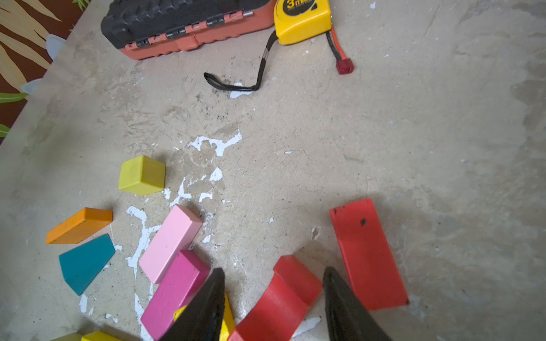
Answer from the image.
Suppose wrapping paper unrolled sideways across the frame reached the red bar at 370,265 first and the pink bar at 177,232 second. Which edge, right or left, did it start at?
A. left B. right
B

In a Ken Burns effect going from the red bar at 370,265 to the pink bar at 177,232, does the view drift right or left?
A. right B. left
B

